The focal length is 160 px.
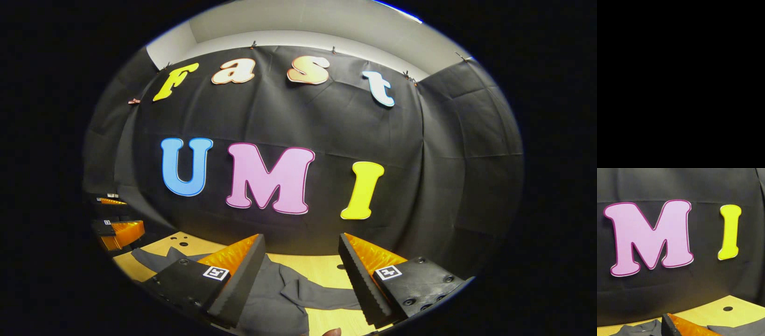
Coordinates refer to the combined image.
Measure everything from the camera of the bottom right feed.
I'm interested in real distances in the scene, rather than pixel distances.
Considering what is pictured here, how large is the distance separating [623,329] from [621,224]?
0.529 m

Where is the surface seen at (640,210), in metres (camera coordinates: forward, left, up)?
(0.572, 0.148, 0.178)

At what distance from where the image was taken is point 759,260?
97.3 cm

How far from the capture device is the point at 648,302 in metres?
0.680

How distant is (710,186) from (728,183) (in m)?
0.144

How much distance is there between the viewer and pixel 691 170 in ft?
2.177

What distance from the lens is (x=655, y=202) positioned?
0.597 meters

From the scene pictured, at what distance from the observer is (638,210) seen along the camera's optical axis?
22.30 inches

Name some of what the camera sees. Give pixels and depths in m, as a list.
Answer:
- black cloth wall [615,176]: 0.511 m

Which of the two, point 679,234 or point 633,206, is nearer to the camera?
point 633,206

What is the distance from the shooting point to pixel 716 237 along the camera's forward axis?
0.771 metres

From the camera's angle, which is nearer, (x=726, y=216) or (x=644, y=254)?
(x=644, y=254)

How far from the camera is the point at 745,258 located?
91.1cm

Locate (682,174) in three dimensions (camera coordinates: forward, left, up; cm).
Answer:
(64.4, -3.4, 38.6)

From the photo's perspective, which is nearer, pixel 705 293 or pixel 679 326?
pixel 679 326

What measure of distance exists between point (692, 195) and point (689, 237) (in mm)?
210

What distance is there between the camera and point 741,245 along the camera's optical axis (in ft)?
2.862

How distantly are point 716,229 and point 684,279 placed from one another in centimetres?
30.3
